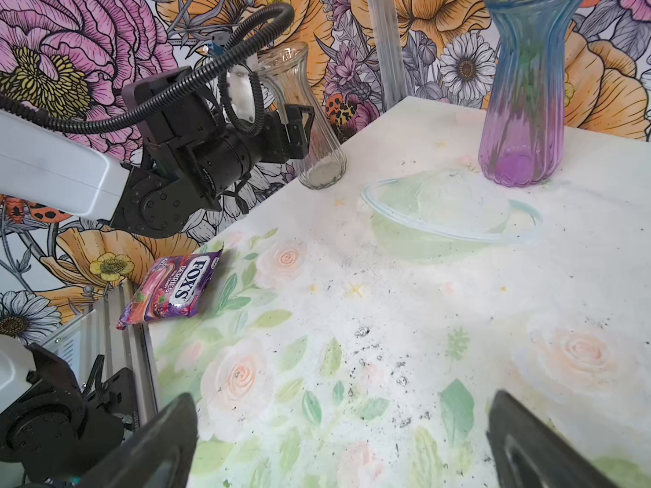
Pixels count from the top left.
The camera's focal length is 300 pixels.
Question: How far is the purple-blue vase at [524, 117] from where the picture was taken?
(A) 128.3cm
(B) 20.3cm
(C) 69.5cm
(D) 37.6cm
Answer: D

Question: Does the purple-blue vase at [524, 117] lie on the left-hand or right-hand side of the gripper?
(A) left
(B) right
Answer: B

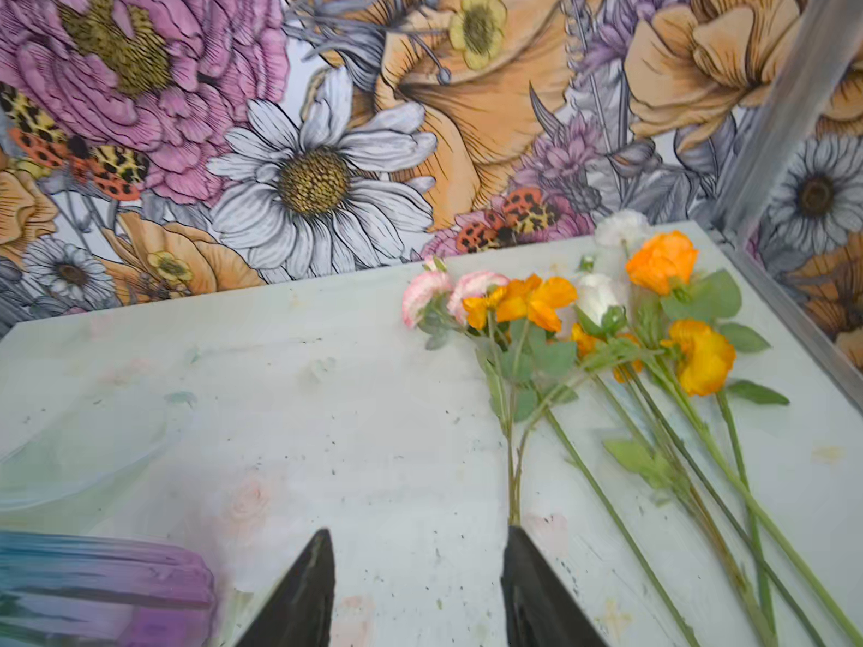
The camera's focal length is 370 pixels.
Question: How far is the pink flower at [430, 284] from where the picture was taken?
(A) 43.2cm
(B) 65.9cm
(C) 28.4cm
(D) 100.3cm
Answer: A

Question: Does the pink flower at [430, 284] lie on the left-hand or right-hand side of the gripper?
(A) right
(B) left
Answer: A

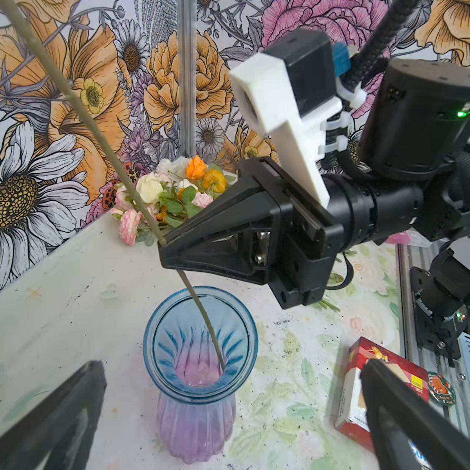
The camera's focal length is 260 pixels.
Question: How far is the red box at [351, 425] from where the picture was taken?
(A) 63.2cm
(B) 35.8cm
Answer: B

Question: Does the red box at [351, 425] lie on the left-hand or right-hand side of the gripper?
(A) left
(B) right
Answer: B

